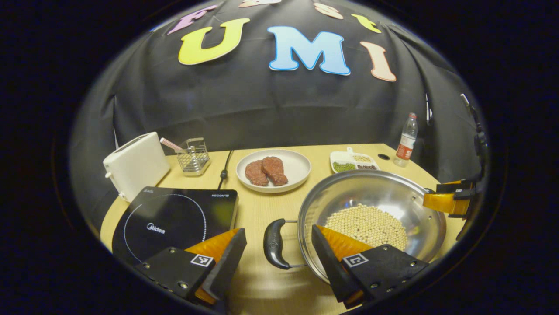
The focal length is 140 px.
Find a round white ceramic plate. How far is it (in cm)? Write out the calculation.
Position in the image: (296, 168)
Opposite edges: (236, 171), (310, 171)
Size in pixels = 310 - 236 = 74 px
Actual size ~ 21.2 cm
Distance from the camera = focal length * actual size / size in pixels = 140 * 21.2 / 74 = 40.1 cm
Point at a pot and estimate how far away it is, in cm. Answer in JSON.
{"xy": [371, 215], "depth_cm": 21.8}
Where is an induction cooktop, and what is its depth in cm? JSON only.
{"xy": [174, 218], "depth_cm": 16.7}
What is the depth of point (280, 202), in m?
0.290
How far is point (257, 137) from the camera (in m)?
0.596
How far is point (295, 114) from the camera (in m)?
0.562
